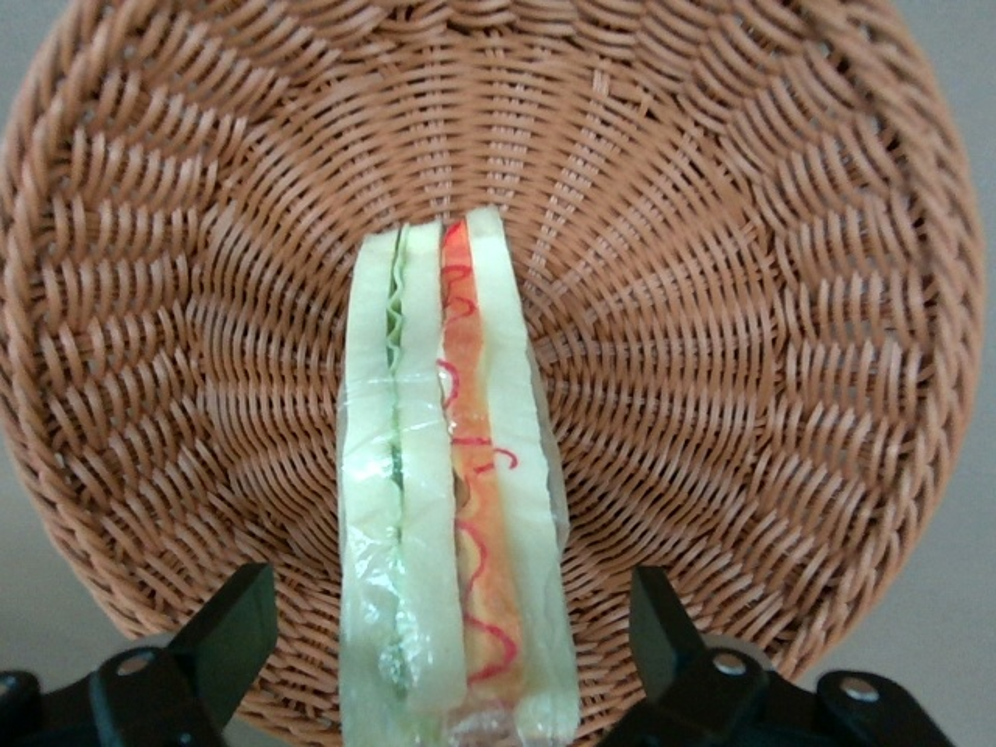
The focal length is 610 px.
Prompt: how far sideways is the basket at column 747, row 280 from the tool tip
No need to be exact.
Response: The side-to-side move that centers the gripper on the basket at column 747, row 280 is 10 centimetres to the right.

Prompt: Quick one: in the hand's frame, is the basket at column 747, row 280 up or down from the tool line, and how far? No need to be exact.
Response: The up/down offset of the basket at column 747, row 280 from the tool axis, in the tool frame, is 8 centimetres up.

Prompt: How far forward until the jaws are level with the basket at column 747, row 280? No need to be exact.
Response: The forward offset of the basket at column 747, row 280 from the gripper's fingertips along the gripper's pointing direction is 6 centimetres.

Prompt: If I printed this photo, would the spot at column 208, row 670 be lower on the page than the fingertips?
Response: Yes.

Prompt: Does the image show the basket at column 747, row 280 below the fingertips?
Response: No.

